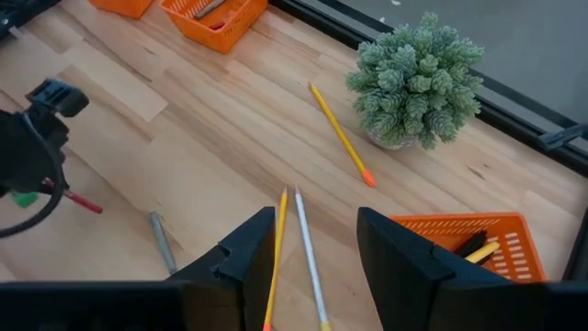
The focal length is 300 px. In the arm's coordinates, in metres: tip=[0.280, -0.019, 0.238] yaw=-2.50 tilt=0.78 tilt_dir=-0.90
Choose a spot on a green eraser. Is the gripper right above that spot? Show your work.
Green eraser: pixel (28, 200)
Going straight down, the gripper lands at: (307, 274)
Gap right in the image ≈ -0.350 m
Gap up in the image ≈ 0.084 m
Image right, in the arm's axes = (cos(yaw), sin(yaw)) = (cos(-2.50), sin(-2.50)) = (-0.801, -0.598)
Image up, in the arm's axes = (-sin(yaw), cos(yaw)) = (0.598, -0.801)
Move = gap right × image right + gap up × image up = -0.350 × (-0.801, -0.598) + 0.084 × (0.598, -0.801) = (0.331, 0.142) m
Target = tip + move = (0.280, -0.019) + (0.331, 0.142) = (0.611, 0.123) m
Distance to move = √(0.331² + 0.142²) = 0.360 m
Lined up (within 0.02 m)? 0.360 ≥ 0.02, so no
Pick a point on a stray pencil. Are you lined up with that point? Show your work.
Stray pencil: pixel (309, 254)
Going straight down, the gripper lands at: (307, 274)
Gap right in the image ≈ 0.002 m
Gap up in the image ≈ 0.022 m
Image right, in the arm's axes = (cos(yaw), sin(yaw)) = (cos(-2.50), sin(-2.50)) = (-0.801, -0.598)
Image up, in the arm's axes = (-sin(yaw), cos(yaw)) = (0.598, -0.801)
Move = gap right × image right + gap up × image up = 0.002 × (-0.801, -0.598) + 0.022 × (0.598, -0.801) = (0.012, -0.019) m
Target = tip + move = (0.280, -0.019) + (0.012, -0.019) = (0.292, -0.038) m
Distance to move = √(0.012² + (-0.019)²) = 0.022 m
Lined up (within 0.02 m)? 0.022 ≥ 0.02, so no
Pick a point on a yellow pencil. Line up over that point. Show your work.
Yellow pencil: pixel (368, 177)
Going straight down, the gripper lands at: (307, 274)
Gap right in the image ≈ 0.080 m
Gap up in the image ≈ 0.117 m
Image right, in the arm's axes = (cos(yaw), sin(yaw)) = (cos(-2.50), sin(-2.50)) = (-0.801, -0.598)
Image up, in the arm's axes = (-sin(yaw), cos(yaw)) = (0.598, -0.801)
Move = gap right × image right + gap up × image up = 0.080 × (-0.801, -0.598) + 0.117 × (0.598, -0.801) = (0.006, -0.142) m
Target = tip + move = (0.280, -0.019) + (0.006, -0.142) = (0.286, -0.161) m
Distance to move = √(0.006² + (-0.142)²) = 0.142 m
Already lined up (within 0.02 m)? 0.142 ≥ 0.02, so no
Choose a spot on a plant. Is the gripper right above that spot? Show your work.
Plant: pixel (415, 85)
Going straight down, the gripper lands at: (307, 274)
Gap right in the image ≈ 0.107 m
Gap up in the image ≈ 0.167 m
Image right, in the arm's axes = (cos(yaw), sin(yaw)) = (cos(-2.50), sin(-2.50)) = (-0.801, -0.598)
Image up, in the arm's axes = (-sin(yaw), cos(yaw)) = (0.598, -0.801)
Move = gap right × image right + gap up × image up = 0.107 × (-0.801, -0.598) + 0.167 × (0.598, -0.801) = (0.014, -0.198) m
Target = tip + move = (0.280, -0.019) + (0.014, -0.198) = (0.294, -0.217) m
Distance to move = √(0.014² + (-0.198)²) = 0.198 m
Lined up (within 0.02 m)? 0.198 ≥ 0.02, so no
